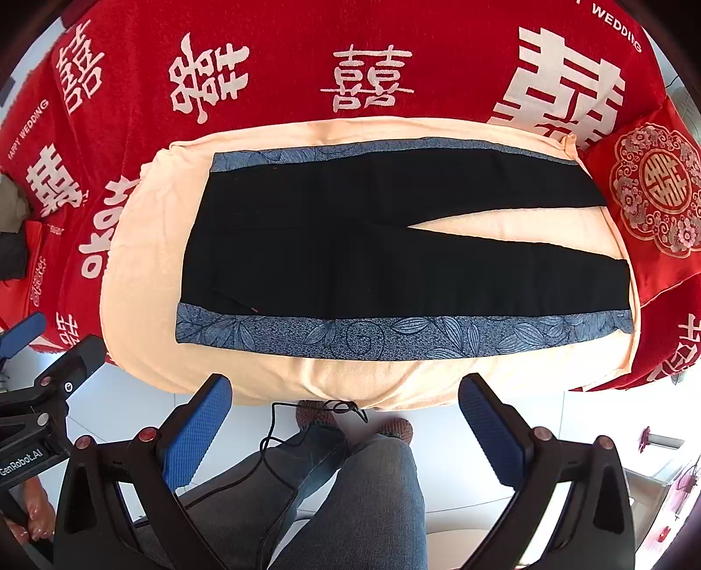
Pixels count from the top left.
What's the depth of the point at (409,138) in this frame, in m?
0.429 metres.
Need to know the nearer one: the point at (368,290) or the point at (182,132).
The point at (368,290).
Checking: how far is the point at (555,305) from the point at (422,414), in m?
0.592 metres.
